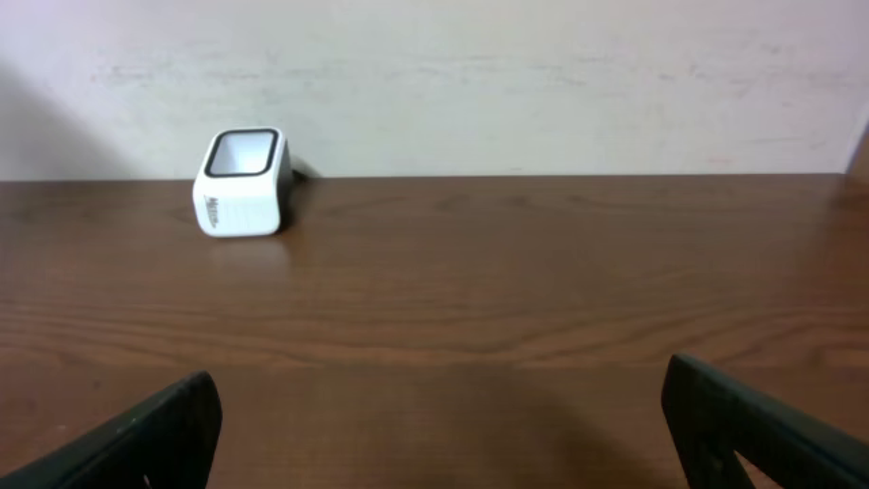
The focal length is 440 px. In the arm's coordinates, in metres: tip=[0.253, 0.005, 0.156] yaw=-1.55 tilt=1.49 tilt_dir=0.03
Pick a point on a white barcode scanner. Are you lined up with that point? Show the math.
White barcode scanner: at (242, 182)
Spot straight below the gripper: below the picture
Gap right in the picture ≈ -0.202 m
Gap up in the picture ≈ 0.361 m
Picture right, in the arm's axes = (cos(yaw), sin(yaw)) = (cos(-1.55), sin(-1.55)) = (0.021, -1.000)
Picture up, in the arm's axes = (-sin(yaw), cos(yaw)) = (1.000, 0.021)
Move = gap right × picture right + gap up × picture up = -0.202 × (0.021, -1.000) + 0.361 × (1.000, 0.021) = (0.357, 0.210) m
Goal = tip + move = (0.253, 0.005) + (0.357, 0.210) = (0.610, 0.215) m
Distance to move = √(0.357² + 0.210²) = 0.414 m
Lined up (within 0.02 m)? 0.414 ≥ 0.02, so no
